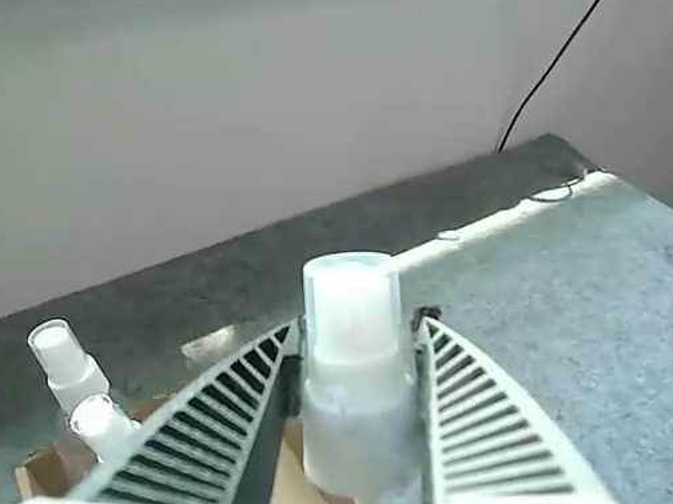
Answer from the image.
> Range to the spot at 349,82?
Options: 26.3 centimeters | 51.4 centimeters
51.4 centimeters
> need distance the spot at 183,498 to the spot at 349,82
Options: 331.1 centimeters | 46.6 centimeters | 89.5 centimeters | 172.2 centimeters
46.6 centimeters
> What is the depth value of the spot at 183,498?
Options: 4.0 centimeters | 8.6 centimeters
8.6 centimeters
> From where this photo was taken, how far away is the spot at 135,40?
Options: 20.5 centimeters | 75.0 centimeters | 39.3 centimeters | 143.4 centimeters
39.3 centimeters
> What's the 3D distance the spot at 526,16 to the spot at 135,40?
Options: 72.2 centimeters | 38.6 centimeters | 135.0 centimeters
38.6 centimeters
